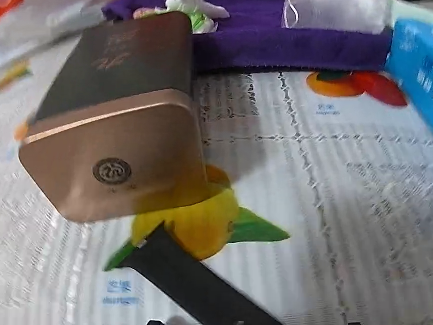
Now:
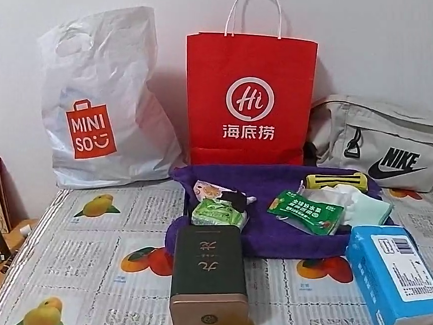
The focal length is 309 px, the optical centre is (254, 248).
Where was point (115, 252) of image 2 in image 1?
[12, 120]
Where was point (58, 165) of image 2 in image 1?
out of view
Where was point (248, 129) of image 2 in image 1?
out of view
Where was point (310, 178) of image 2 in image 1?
out of view
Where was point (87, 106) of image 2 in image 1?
out of view
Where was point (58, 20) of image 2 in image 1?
out of view
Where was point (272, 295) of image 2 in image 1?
[265, 123]
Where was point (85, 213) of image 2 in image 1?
out of view
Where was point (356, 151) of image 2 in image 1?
out of view
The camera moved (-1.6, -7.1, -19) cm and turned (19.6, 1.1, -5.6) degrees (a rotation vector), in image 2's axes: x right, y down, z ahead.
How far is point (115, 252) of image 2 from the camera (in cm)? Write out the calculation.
Same point in image 1: (12, 120)
Lens distortion: too large to triangulate
Depth by eye ~ 41.6 cm
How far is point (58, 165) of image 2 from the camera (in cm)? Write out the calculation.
Same point in image 1: out of view, so can't triangulate
Depth by eye ~ 48.9 cm
